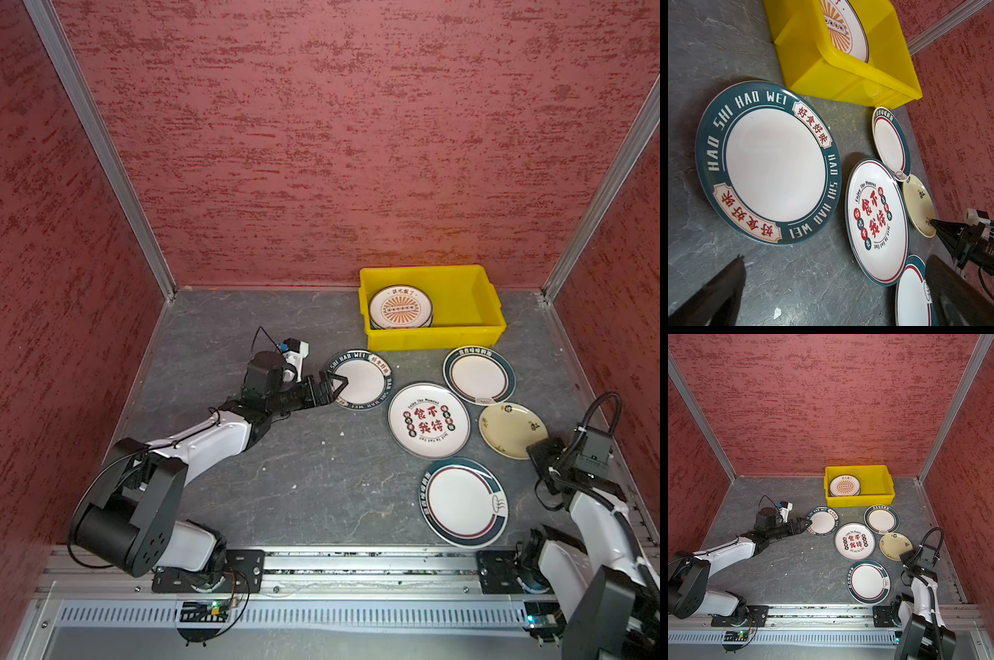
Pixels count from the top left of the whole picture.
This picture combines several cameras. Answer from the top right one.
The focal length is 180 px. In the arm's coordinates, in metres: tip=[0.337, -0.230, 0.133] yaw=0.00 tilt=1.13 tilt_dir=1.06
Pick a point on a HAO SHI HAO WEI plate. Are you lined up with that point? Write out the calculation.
HAO SHI HAO WEI plate: at (768, 164)
Where the gripper would land if it went straight down: (741, 260)
Gap right in the image ~ 0.008 m
Gap up in the image ~ 0.095 m
Image right, in the arm's axes = (cos(yaw), sin(yaw)) = (cos(0.00), sin(0.00)) = (1.000, 0.000)
Image up, in the arm's axes = (-sin(yaw), cos(yaw)) = (0.000, 1.000)
Move = gap right * image right + gap up * image up = 0.008 * (1.000, 0.000) + 0.095 * (0.000, 1.000) = (0.008, 0.095) m
Goal = tip + move = (0.337, -0.230) + (0.008, 0.095) = (0.345, -0.135) m
Length of the move = sqrt(0.008**2 + 0.095**2) = 0.095 m
Lined up (within 0.02 m)? 0.095 >= 0.02, so no
